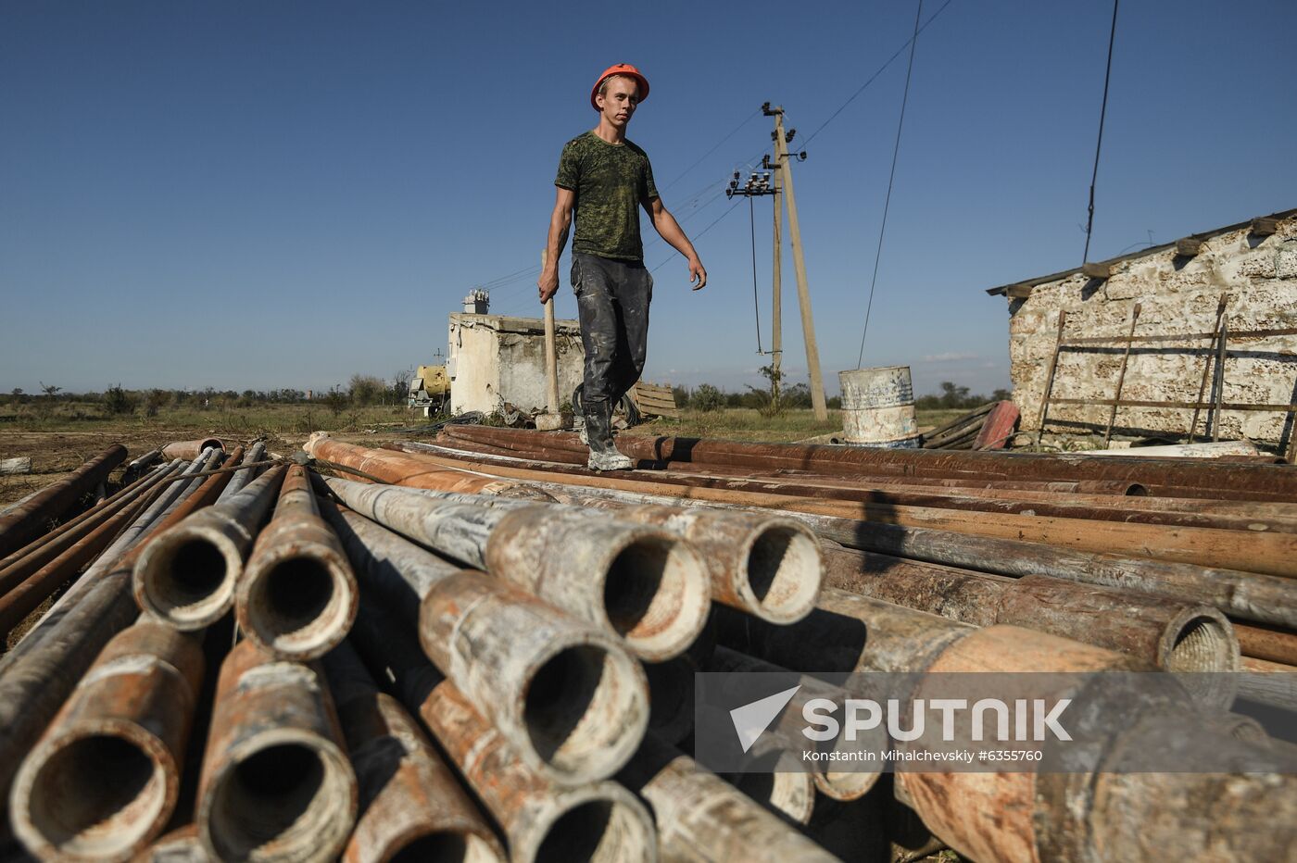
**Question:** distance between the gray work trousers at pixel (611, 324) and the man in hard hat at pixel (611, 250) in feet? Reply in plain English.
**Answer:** The vector from the gray work trousers at pixel (611, 324) to the man in hard hat at pixel (611, 250) has a length of 1.1 feet.

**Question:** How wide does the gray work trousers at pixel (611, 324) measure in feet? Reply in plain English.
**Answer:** The real width of the gray work trousers at pixel (611, 324) is roughly 1.0 feet.

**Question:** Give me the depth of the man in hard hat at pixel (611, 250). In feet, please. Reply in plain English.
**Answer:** The distance between the camera and the man in hard hat at pixel (611, 250) comes out to 11.7 feet.

